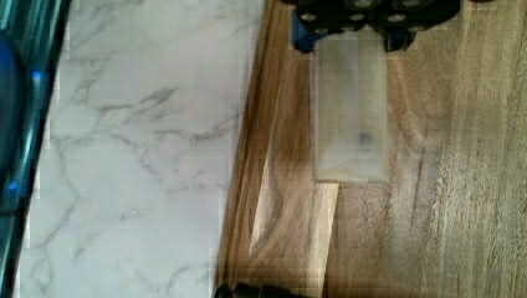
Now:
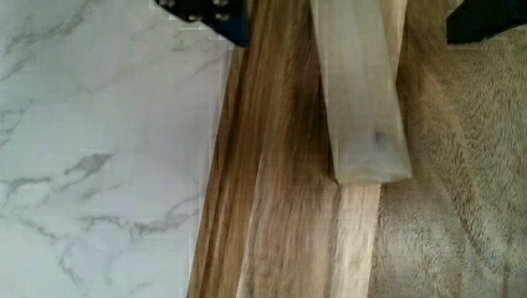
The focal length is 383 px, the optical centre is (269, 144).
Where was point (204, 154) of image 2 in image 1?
[240, 89]
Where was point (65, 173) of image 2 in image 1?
[141, 102]
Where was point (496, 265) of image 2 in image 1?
[419, 150]
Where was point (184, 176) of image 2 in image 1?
[226, 104]
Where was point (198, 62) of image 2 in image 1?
[235, 27]
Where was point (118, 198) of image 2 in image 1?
[181, 118]
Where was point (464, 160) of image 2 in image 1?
[404, 89]
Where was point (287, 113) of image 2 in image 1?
[297, 60]
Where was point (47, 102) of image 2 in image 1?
[126, 53]
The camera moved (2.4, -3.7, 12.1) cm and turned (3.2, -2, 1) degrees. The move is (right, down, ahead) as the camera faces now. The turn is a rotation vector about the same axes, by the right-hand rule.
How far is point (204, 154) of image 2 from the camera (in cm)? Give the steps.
In image 1: (240, 89)
Lens distortion: small
With the camera's turn undone = (240, 89) rotated by (-3.2, 2, -1) degrees = (253, 111)
Shift in x = 253 − 204 = 49 px
Pixels from centre = 253 − 269 = -16 px
Depth = (focal length × move right − pixels from centre × move ahead) ÷ shift = (383 × 2.4 − (-16) × 12.1) ÷ 49 = (919.2 − (-193.6)) ÷ 49 = 1112.8 ÷ 49 = 22.7 cm
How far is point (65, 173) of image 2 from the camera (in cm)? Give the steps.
In image 1: (141, 102)
Lens distortion: small
With the camera's turn undone = (141, 102) rotated by (-3.2, 2, -1) degrees = (156, 126)
Shift in x = 156 − 65 = 91 px
Pixels from centre = 156 − 269 = -113 px
Depth = (focal length × move right − pixels from centre × move ahead) ÷ shift = (383 × 2.4 − (-113) × 12.1) ÷ 91 = (919.2 − (-1367.3)) ÷ 91 = 2286.5 ÷ 91 = 25.1 cm
